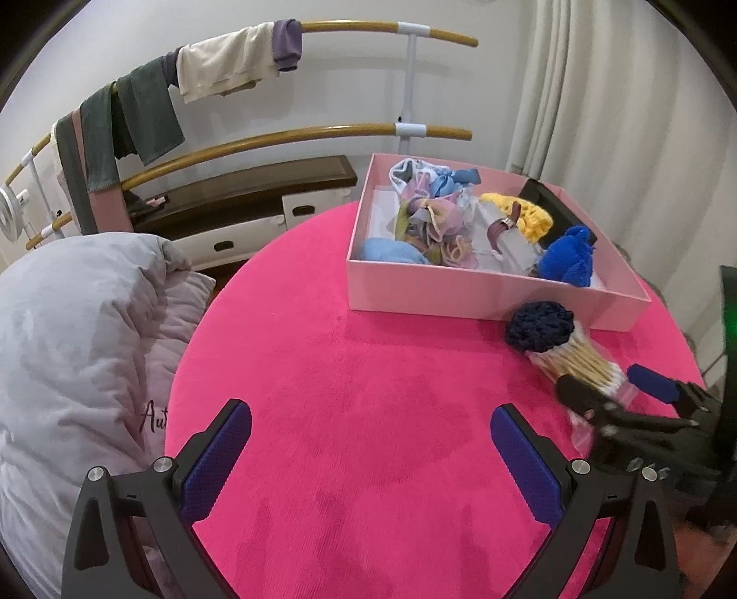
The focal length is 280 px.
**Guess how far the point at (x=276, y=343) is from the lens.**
approximately 208 mm

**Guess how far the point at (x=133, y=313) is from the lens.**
approximately 311 mm

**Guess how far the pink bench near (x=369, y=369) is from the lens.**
approximately 195 mm

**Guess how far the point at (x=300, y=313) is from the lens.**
approximately 227 mm

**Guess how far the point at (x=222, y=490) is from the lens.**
approximately 137 mm

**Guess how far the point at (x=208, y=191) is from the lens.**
approximately 1068 mm

